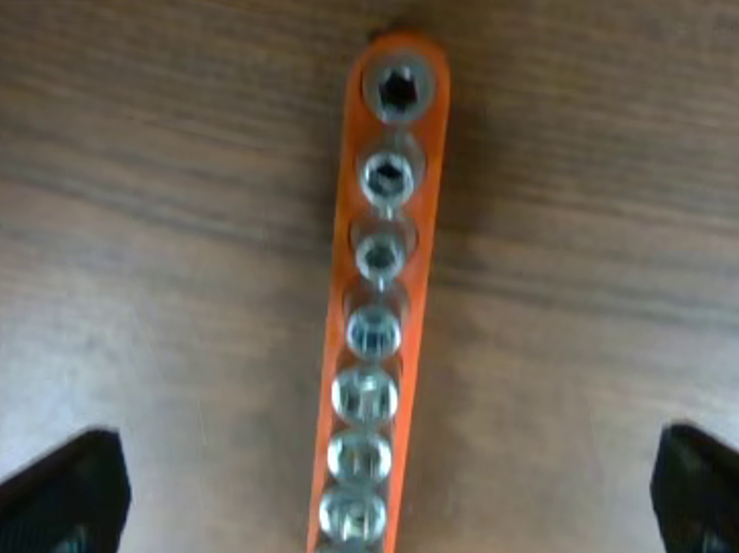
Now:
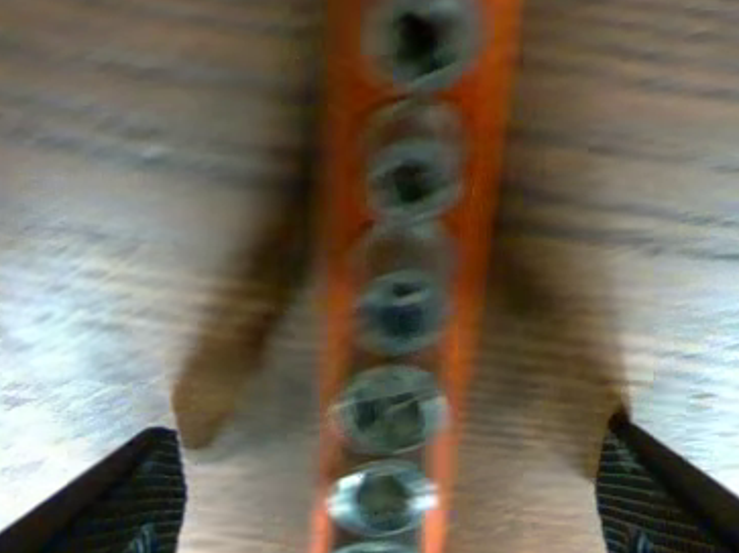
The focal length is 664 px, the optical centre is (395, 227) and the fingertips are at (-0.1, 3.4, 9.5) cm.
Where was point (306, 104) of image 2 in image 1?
[319, 205]
